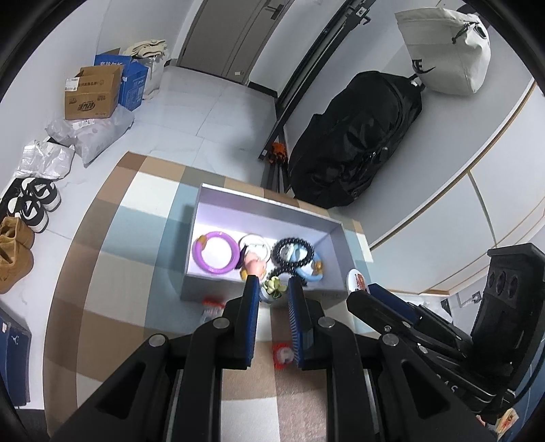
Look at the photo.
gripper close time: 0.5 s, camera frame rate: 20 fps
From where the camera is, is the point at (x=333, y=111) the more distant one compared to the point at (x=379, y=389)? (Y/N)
Y.
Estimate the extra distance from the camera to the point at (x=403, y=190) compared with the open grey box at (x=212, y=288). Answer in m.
0.262m.
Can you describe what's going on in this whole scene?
A black gripper is reaching over a table with a checked cloth, where an open pale container holds a few small colourful objects. Bags hang on the wall to the right, and boxes, plastic bags and shoes sit on the white tiled floor to the left. A grey door is visible at the back.
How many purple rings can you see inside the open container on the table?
One purple ring.
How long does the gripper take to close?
The gripper takes 0.5 s to close.
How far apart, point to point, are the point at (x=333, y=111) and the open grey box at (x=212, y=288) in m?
0.539m.
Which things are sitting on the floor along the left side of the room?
Cardboard box, blue box, plastic bags, black and white shoes, brown shoes.
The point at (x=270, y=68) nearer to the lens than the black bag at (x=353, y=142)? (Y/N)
N.
